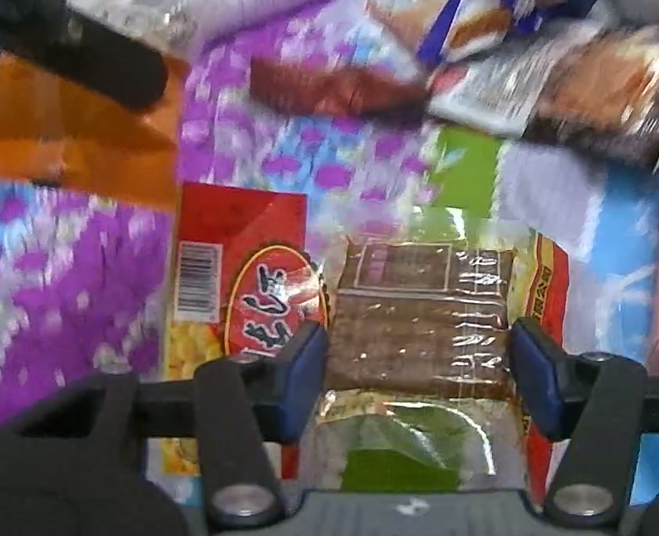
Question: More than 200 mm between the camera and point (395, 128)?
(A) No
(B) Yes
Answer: B

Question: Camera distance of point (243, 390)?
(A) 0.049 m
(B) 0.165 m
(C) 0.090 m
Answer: C

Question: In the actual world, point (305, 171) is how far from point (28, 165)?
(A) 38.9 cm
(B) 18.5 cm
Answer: B

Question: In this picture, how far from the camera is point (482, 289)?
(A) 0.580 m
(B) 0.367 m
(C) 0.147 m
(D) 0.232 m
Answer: C

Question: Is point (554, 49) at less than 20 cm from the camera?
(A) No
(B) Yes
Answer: A

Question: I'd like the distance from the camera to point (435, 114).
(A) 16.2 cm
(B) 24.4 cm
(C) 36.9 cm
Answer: C

